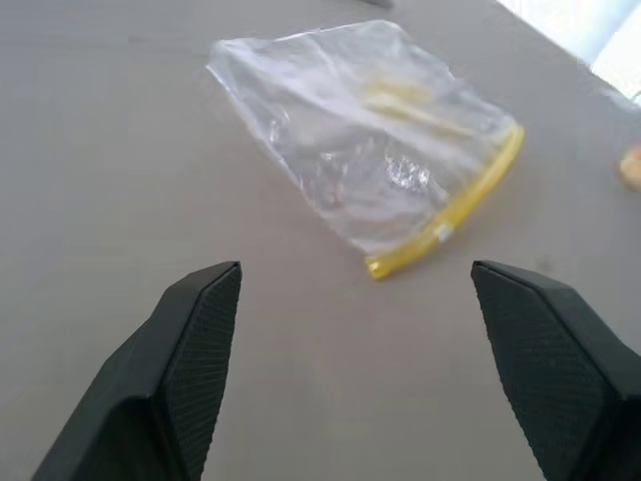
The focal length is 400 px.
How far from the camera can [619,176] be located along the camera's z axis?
408mm

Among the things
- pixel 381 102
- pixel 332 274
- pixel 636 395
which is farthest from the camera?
pixel 381 102

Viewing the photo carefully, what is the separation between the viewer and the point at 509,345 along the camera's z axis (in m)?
0.084

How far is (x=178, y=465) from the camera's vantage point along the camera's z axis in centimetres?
6.3

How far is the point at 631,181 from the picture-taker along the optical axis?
0.391 metres

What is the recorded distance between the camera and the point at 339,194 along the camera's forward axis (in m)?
0.239

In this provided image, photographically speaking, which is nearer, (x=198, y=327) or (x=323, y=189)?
(x=198, y=327)

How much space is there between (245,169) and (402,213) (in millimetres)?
99

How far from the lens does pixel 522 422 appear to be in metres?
0.079

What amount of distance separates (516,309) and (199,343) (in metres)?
0.063

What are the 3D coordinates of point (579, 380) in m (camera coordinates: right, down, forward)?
(0.042, 0.022, 0.063)

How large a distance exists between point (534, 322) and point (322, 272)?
0.131 m

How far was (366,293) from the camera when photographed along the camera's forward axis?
19.9cm

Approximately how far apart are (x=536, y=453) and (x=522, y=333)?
0.022 metres

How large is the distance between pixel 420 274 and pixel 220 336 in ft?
0.517

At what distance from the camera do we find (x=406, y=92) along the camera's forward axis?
32.5 centimetres

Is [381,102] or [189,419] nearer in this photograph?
[189,419]

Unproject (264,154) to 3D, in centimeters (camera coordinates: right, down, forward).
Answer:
(-3.4, -5.4, 24.2)

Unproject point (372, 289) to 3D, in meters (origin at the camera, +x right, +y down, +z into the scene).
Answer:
(0.027, 0.024, 0.203)

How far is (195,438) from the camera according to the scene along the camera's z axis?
0.068m

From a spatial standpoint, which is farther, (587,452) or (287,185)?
(287,185)

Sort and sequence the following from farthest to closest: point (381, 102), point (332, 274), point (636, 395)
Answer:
point (381, 102) → point (332, 274) → point (636, 395)
